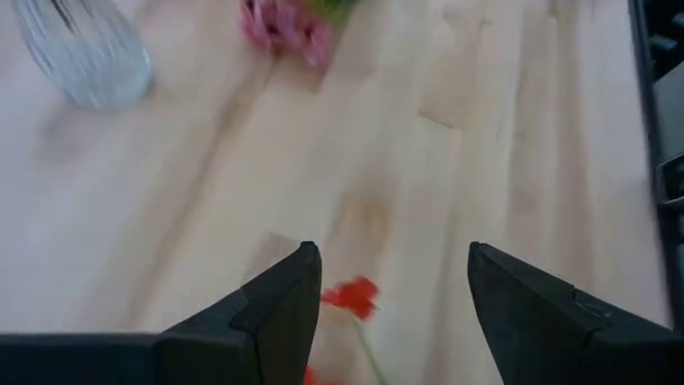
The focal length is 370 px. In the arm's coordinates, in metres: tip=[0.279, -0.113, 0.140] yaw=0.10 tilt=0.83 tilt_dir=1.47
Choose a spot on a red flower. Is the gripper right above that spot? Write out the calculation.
Red flower: at (351, 296)
Spot straight below the gripper: (331, 320)
Offset right in the picture ~ 0.013 m
Offset up in the picture ~ 0.016 m
Picture right, in the arm's axes = (cos(yaw), sin(yaw)) = (cos(0.10), sin(0.10)) = (0.995, 0.100)
Picture up, in the arm's axes = (-sin(yaw), cos(yaw)) = (-0.100, 0.995)
Move = offset right * picture right + offset up * picture up = 0.013 * (0.995, 0.100) + 0.016 * (-0.100, 0.995) = (0.011, 0.017) m
Target = tip + move = (0.279, -0.113) + (0.011, 0.017) = (0.290, -0.096) m
Length of the move = sqrt(0.011**2 + 0.017**2) = 0.02025 m
Lined up (within 0.02 m)? 0.02025 >= 0.02, so no
